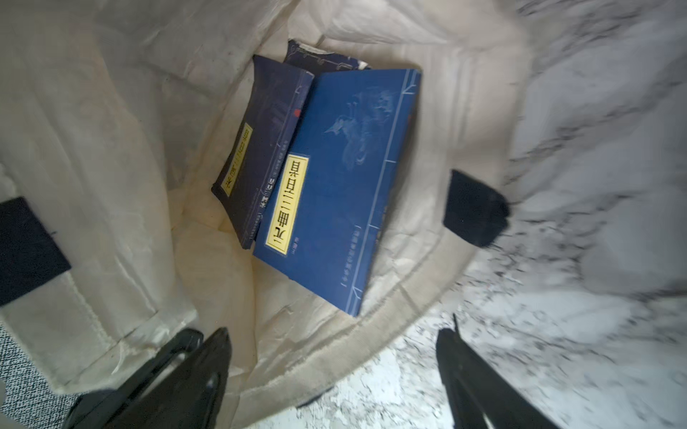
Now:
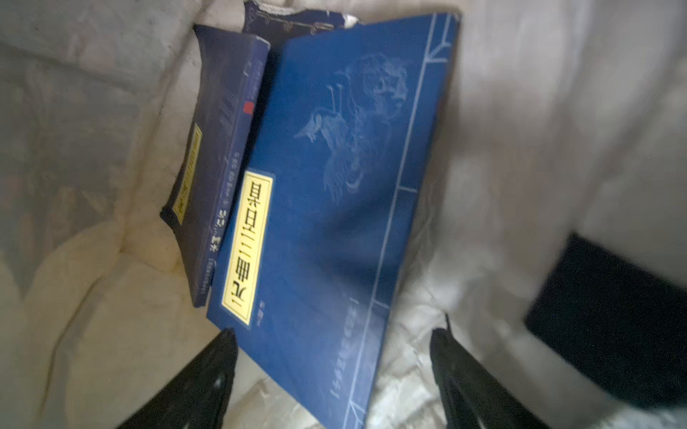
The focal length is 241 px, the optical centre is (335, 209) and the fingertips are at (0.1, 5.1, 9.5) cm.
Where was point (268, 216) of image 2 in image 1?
[303, 182]
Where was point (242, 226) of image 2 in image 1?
[284, 190]
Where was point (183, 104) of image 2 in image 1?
[237, 109]
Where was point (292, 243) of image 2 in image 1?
[320, 197]
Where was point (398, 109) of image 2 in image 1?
[387, 118]
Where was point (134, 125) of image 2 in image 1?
[207, 121]
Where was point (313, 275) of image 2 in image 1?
[333, 215]
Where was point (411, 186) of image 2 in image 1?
[393, 159]
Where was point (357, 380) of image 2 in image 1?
[358, 274]
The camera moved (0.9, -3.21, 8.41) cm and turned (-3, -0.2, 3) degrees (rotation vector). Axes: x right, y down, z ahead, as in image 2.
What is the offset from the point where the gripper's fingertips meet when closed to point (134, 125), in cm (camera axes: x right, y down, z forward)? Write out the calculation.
In image 1: (207, 121)
Lens distortion: small
Corrected for the turn = (207, 121) rotated by (3, 0.2, -3) degrees = (201, 114)
Parallax in x = 201 - 134 = 67 px
Pixels from centre = 201 - 335 = -134 px
Depth = (focal length × move right - pixels from centre × move ahead) / parallax = (241 × 0.9 - (-134) × 8.41) / 67 = (216.9 - (-1126.94)) / 67 = 1343.84 / 67 = 20.1 cm
Right of the camera ≈ -16.8 cm
Down from the camera ≈ -6.6 cm
From the fingertips = (right, down, depth) - fingertips = (-16.8, -6.6, 20.1) - (0.1, 5.1, 9.5) = (-16.9, -11.7, 10.6) cm
Between the fingers? no
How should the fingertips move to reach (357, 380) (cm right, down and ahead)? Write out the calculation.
In image 1: (358, 274)
Lens distortion: small
Corrected for the turn = (358, 274) rotated by (3, 0.2, -3) degrees = (362, 259)
Parallax in y = 259 - 380 = -121 px
Pixels from centre = 259 - 209 = 50 px
Depth = (focal length × move down - pixels from centre × move ahead) / parallax = (241 × (-3.21) - 50 × 8.41) / (-121) = (-773.61 - 420.5) / (-121) = -1194.11 / (-121) = 9.9 cm
Right of the camera ≈ 0.9 cm
Down from the camera ≈ 6.5 cm
From the fingertips = (right, down, depth) - fingertips = (0.9, 6.5, 9.9) - (0.1, 5.1, 9.5) = (0.8, 1.4, 0.4) cm
Between the fingers? maybe
